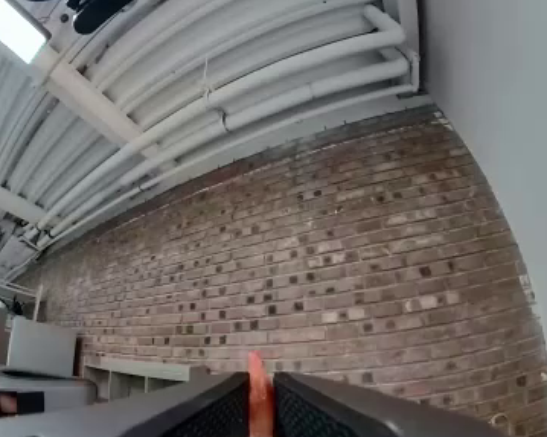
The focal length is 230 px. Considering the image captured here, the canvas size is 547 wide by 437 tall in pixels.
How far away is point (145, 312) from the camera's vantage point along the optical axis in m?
1.14

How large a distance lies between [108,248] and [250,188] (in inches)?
50.63

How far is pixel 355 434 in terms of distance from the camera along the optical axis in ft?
0.15

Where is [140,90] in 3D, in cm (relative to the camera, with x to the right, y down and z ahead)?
(-84.6, -87.5, 133.5)

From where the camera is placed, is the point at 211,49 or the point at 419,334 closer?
the point at 419,334

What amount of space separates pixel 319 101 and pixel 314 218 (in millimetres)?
662

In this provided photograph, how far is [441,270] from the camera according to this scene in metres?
0.76

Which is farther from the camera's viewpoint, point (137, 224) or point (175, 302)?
point (137, 224)

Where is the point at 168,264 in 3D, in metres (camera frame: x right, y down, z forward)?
(-0.623, 0.257, 1.263)

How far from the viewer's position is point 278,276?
3.233 ft

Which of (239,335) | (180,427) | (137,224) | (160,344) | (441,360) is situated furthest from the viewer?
(137,224)

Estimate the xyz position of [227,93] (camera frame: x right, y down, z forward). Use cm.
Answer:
(-21.7, -62.5, 109.7)

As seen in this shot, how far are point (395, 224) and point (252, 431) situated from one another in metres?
0.99

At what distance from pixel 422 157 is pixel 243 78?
0.94 metres

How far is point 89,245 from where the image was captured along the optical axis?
177.0 cm

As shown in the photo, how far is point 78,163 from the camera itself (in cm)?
165.6

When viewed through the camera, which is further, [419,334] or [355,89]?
[355,89]

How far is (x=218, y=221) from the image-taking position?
4.190 ft

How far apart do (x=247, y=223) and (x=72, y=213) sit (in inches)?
65.80

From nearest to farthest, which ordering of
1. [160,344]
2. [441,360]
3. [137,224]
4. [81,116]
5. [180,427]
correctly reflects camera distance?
[180,427], [441,360], [160,344], [81,116], [137,224]

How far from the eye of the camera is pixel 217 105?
1.15 m

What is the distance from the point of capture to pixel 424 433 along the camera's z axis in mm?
41

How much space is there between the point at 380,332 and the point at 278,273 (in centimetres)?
48.3
